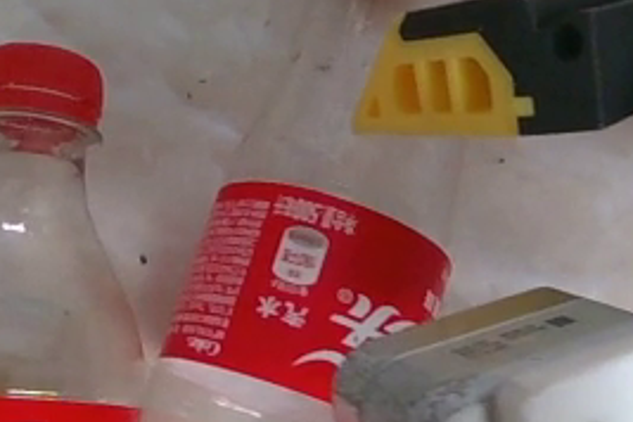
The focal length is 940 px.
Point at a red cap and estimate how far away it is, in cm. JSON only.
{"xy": [24, 77], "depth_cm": 21.5}
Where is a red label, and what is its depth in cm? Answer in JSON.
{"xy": [304, 276], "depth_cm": 21.2}
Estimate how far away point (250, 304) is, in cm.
21.3
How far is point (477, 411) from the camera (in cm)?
11.0
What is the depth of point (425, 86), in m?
0.192
